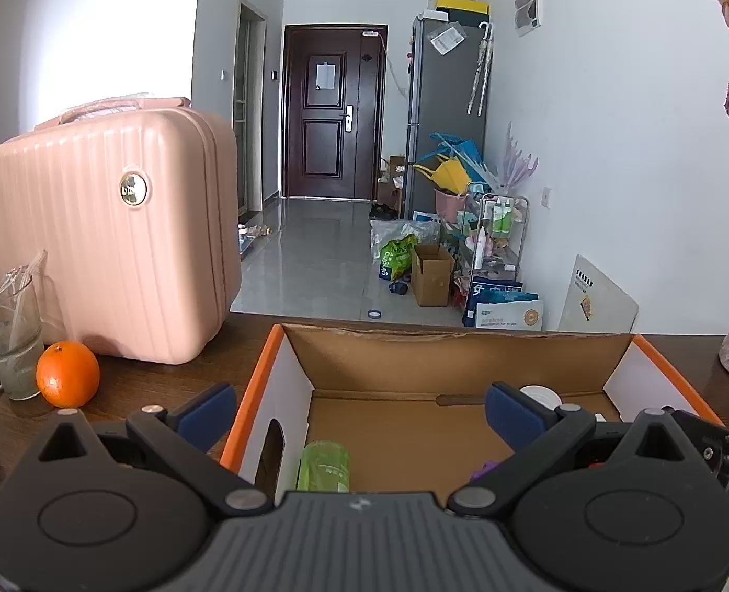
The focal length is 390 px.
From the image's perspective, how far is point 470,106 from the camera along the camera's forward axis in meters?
2.521

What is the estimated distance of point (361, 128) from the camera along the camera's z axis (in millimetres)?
4219

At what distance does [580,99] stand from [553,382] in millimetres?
1388

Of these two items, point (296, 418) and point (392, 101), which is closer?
point (296, 418)

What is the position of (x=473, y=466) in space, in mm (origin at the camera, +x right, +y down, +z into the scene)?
(81, 127, 264)

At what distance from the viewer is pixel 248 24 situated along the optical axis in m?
2.966

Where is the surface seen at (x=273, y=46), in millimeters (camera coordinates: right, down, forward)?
(-980, -2693, 3532)

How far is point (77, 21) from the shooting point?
176.4cm

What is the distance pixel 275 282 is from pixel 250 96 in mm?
2194

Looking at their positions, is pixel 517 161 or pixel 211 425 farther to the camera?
pixel 517 161

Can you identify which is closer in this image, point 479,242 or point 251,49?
point 479,242

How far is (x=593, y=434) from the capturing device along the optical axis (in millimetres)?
83

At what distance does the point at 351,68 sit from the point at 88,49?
2874 mm

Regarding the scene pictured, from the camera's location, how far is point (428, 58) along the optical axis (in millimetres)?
2378

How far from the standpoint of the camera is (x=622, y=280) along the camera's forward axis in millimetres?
1006

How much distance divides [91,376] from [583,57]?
5.565ft

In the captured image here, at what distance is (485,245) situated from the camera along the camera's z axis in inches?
73.18
